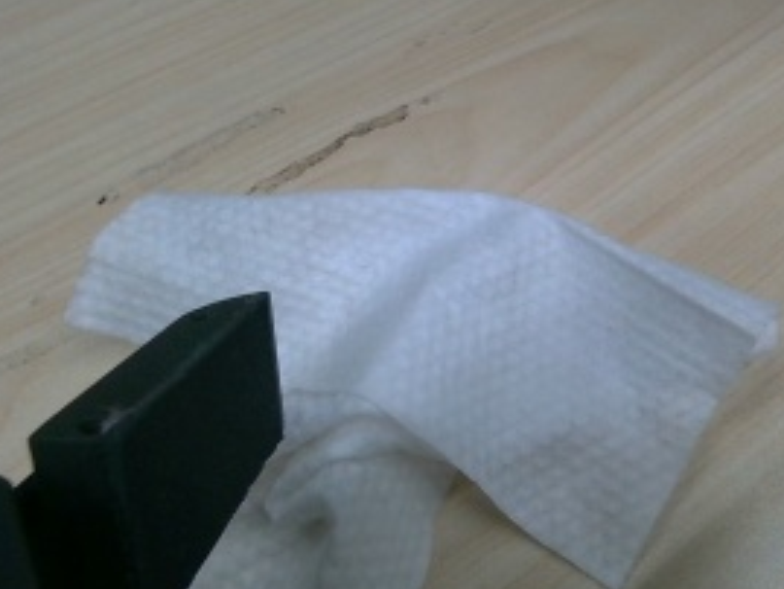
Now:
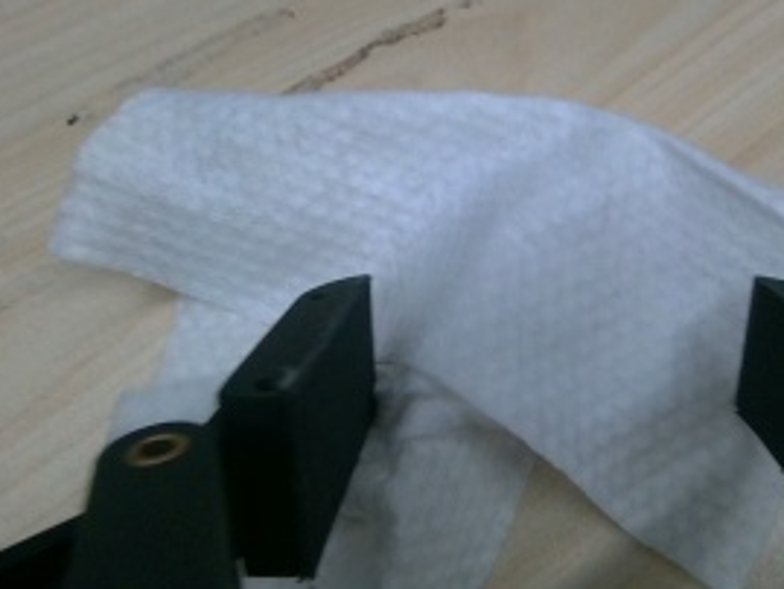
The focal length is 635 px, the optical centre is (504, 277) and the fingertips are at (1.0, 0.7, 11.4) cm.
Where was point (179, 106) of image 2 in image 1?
[175, 205]
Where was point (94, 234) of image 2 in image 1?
[102, 307]
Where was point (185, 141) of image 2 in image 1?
[178, 231]
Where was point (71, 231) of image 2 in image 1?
[83, 305]
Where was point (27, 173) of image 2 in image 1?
[64, 244]
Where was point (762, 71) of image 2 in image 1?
[666, 152]
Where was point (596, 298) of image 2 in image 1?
[506, 344]
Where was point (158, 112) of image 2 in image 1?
[159, 210]
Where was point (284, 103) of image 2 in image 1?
[259, 201]
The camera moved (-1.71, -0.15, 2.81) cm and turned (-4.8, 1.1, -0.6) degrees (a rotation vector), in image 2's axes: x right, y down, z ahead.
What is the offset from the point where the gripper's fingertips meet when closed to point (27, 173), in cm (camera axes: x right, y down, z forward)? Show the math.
Match in image 1: (64, 244)
Lens distortion: small
Without the rotation = (64, 244) rotated by (4.8, -1.1, 0.6) degrees = (43, 185)
Parallax in x = 43 − 27 = 16 px
Pixels from centre = 43 − 504 = -461 px
Depth = (focal length × move right − pixels from centre × move ahead) / parallax = (635 × (-1.71) − (-461) × 2.81) / 16 = (-1085.85 − (-1295.41)) / 16 = 209.56 / 16 = 13.1 cm
Right of the camera ≈ -10.0 cm
Down from the camera ≈ -2.2 cm
Offset = (right, down, depth) − fingertips = (-10.0, -2.2, 13.1) − (1.0, 0.7, 11.4) = (-11.0, -2.9, 1.7) cm
Between the fingers? no
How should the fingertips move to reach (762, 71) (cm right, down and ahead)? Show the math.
Match in image 1: (666, 152)
Lens distortion: small
Without the rotation = (666, 152) rotated by (4.8, -1.1, 0.6) degrees = (658, 98)
Parallax in x = 658 − 762 = -104 px
Pixels from centre = 658 − 504 = 154 px
Depth = (focal length × move right − pixels from centre × move ahead) / parallax = (635 × (-1.71) − 154 × 2.81) / (-104) = (-1085.85 − 432.74) / (-104) = -1518.59 / (-104) = 14.6 cm
Right of the camera = (x − centre x) × depth / focal length = (762 − 504) × 14.6 / 635 = 5.9 cm
Down from the camera = (y − centre y) × depth / focal length = (71 − 277) × 14.6 / 635 = -4.7 cm
Offset = (right, down, depth) − fingertips = (5.9, -4.7, 14.6) − (1.0, 0.7, 11.4) = (4.9, -5.4, 3.2) cm
Between the fingers? no
